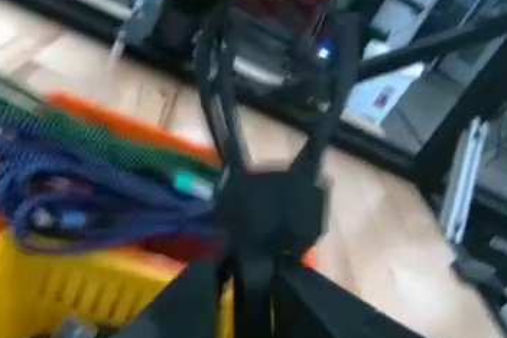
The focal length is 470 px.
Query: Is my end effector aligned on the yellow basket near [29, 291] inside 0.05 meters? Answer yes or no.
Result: no
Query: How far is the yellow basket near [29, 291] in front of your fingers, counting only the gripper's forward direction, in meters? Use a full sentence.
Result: To be level with the yellow basket near [29, 291], the gripper must still advance 0.06 meters.
